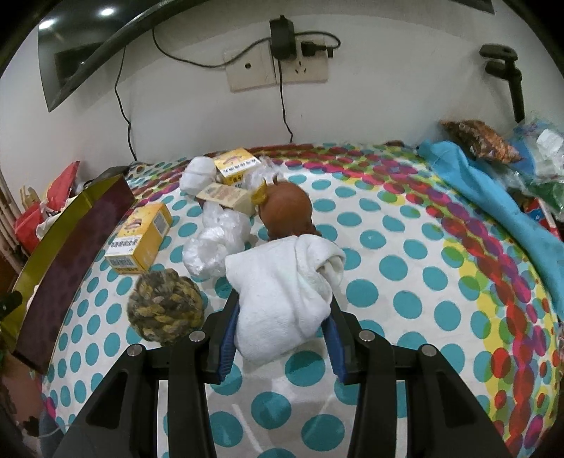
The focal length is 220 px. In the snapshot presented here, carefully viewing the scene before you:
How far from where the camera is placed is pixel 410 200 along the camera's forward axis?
0.708ft

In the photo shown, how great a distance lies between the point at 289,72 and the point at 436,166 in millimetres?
275

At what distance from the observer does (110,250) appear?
7.13 inches

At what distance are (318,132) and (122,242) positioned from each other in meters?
0.349

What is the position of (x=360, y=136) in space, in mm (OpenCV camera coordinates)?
(141, -184, 342)

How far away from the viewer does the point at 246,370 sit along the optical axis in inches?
4.71

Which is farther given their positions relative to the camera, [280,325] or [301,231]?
[301,231]

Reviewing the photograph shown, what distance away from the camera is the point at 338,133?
13.62 inches

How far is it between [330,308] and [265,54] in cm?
37.3

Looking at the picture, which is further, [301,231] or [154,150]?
[154,150]

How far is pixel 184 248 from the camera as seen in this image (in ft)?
0.516

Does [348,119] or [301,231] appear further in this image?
[348,119]

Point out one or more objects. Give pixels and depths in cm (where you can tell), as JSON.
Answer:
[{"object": "blue cloth", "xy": [494, 197]}, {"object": "yellow box", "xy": [140, 237], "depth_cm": 18.7}, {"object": "crumpled plastic bag", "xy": [215, 242], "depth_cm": 16.3}, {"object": "folded white cloth", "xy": [282, 292], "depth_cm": 9.4}, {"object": "woven rope ball", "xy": [165, 306]}, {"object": "brown toy", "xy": [287, 208], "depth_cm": 15.3}]

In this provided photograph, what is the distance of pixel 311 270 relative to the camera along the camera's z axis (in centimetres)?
9.8

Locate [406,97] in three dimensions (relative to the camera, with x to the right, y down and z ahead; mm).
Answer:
(214, -242, 266)

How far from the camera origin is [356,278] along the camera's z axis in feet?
0.519

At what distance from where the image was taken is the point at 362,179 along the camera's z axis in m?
0.256

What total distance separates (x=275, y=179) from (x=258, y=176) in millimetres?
68
